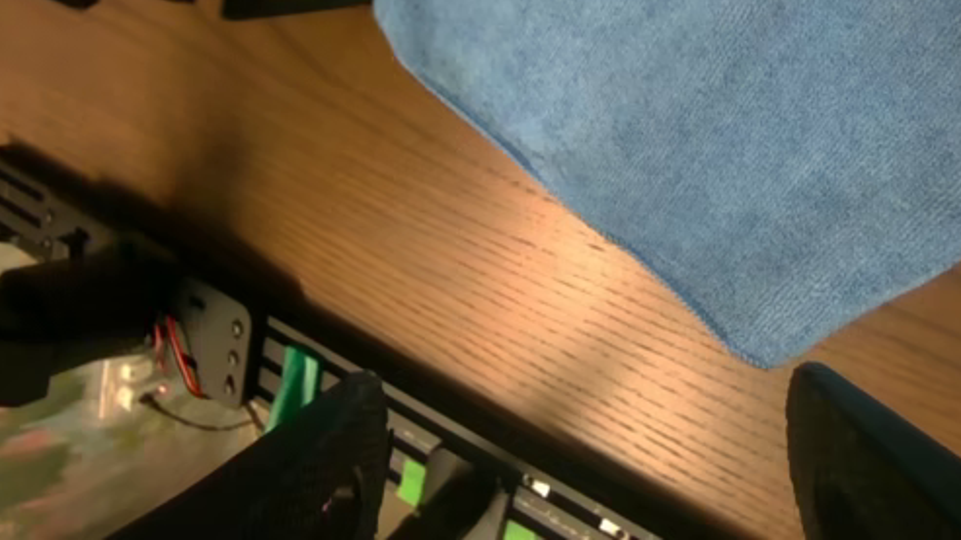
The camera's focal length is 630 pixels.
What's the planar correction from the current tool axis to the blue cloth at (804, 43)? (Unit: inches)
Go 3.4 inches to the right and 0.8 inches up.
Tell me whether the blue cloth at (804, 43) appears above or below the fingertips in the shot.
The blue cloth at (804, 43) appears above the fingertips in the shot.
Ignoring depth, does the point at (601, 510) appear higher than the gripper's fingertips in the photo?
No.
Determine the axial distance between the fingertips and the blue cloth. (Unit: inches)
About 6.7 inches, forward only.
